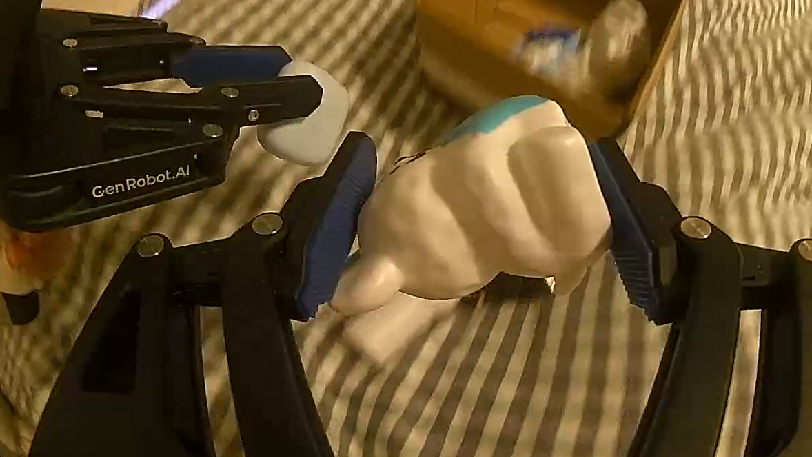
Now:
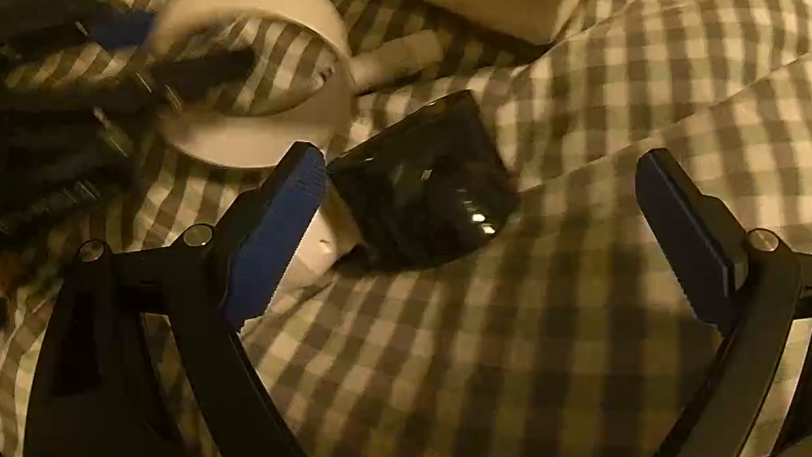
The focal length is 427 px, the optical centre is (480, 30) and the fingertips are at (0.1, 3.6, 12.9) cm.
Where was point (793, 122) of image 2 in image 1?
[734, 229]
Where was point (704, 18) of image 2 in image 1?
[692, 160]
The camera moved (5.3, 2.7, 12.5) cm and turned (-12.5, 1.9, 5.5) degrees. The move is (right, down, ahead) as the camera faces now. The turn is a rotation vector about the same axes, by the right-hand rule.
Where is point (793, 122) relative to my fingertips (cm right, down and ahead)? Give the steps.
Match in image 1: (734, 229)
Lens distortion: too large to triangulate
Depth by eye ≈ 12.1 cm
Right of the camera ≈ 11.3 cm
Down from the camera ≈ 3.3 cm
Offset = (right, down, depth) − fingertips = (11.3, 3.3, 12.1) − (0.1, 3.6, 12.9) = (11.2, -0.3, -0.8) cm
Between the fingers? no
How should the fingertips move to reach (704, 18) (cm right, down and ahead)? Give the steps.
Match in image 1: (692, 160)
Lens distortion: too large to triangulate
Depth by eye ≈ 18.3 cm
Right of the camera ≈ 10.7 cm
Down from the camera ≈ -0.6 cm
Offset = (right, down, depth) − fingertips = (10.7, -0.6, 18.3) − (0.1, 3.6, 12.9) = (10.6, -4.2, 5.4) cm
Between the fingers? no
